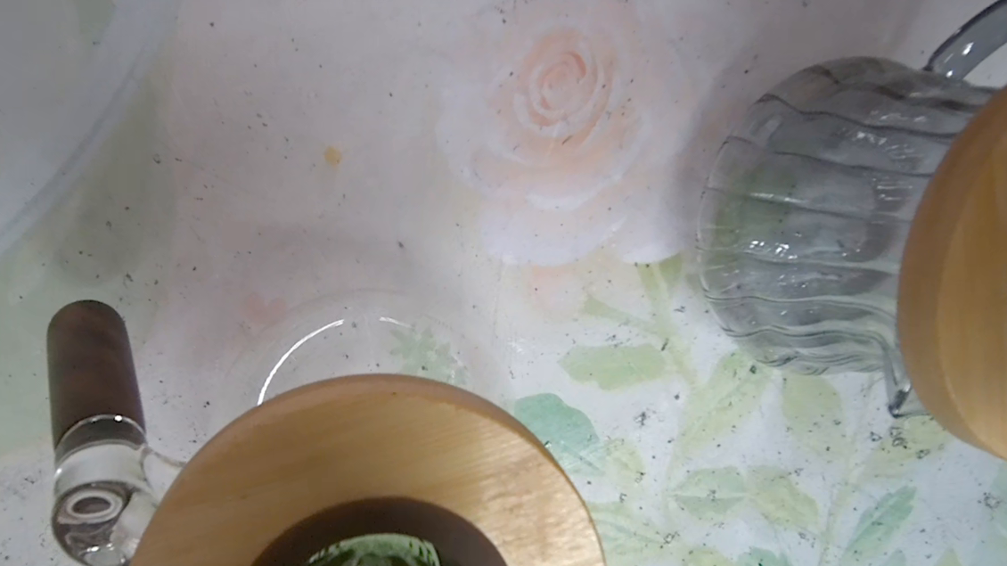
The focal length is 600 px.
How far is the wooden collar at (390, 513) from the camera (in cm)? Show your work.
Real size ≈ 8.5 cm
Opposite edges: (156, 507), (591, 519)
Size in pixels = sqrt((591 - 156)^2 + (519 - 507)^2) = 435 px
Depth = focal length * real size / size in pixels = 600 * 8.5 / 435 = 11.7 cm
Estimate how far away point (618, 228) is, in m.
0.238
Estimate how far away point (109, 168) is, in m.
0.210
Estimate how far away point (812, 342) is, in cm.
20.7
